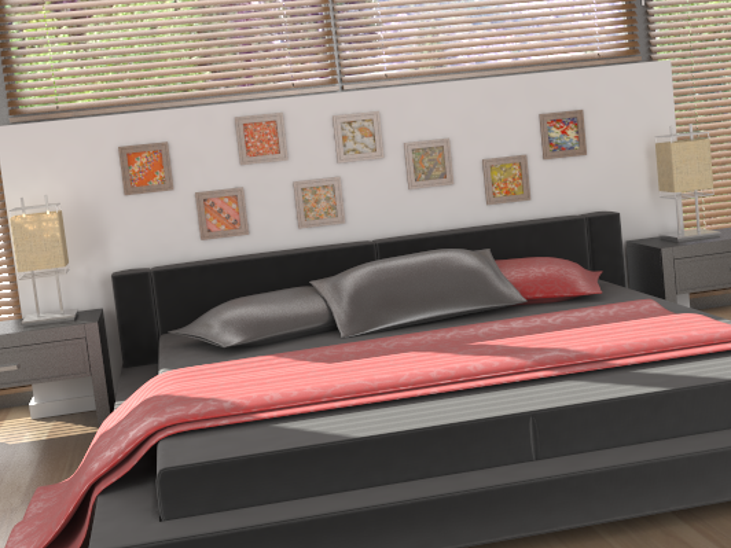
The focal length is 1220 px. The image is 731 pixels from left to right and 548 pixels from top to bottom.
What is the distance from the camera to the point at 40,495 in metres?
3.86

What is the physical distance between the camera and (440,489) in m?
2.88

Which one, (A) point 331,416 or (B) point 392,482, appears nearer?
(B) point 392,482

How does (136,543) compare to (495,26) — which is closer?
(136,543)

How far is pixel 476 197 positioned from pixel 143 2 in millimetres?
1652

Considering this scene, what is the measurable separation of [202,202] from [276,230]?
330 mm

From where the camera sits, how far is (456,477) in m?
2.96

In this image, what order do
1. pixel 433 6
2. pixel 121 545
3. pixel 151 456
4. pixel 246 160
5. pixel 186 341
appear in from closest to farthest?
pixel 121 545
pixel 151 456
pixel 186 341
pixel 246 160
pixel 433 6

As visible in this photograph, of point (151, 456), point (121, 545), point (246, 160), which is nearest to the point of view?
point (121, 545)

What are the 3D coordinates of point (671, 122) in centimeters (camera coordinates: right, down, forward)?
(137, -68, 540)

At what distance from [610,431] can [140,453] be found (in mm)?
1205

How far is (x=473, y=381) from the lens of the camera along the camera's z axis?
334 centimetres

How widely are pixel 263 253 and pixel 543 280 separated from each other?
1.18 m

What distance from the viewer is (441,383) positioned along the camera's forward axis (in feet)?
10.9

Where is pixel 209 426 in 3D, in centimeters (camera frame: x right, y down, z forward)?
(-40, 40, 318)

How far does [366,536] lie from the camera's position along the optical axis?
9.23 feet

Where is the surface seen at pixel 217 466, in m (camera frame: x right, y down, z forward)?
(-0.35, 0.45, 2.91)

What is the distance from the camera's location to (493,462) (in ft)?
9.88

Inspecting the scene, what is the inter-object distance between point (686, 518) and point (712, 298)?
3010 mm

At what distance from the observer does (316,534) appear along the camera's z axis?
2.80m

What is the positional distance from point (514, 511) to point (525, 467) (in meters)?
0.14

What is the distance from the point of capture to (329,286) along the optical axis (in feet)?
15.2

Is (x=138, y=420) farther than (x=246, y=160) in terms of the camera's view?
No
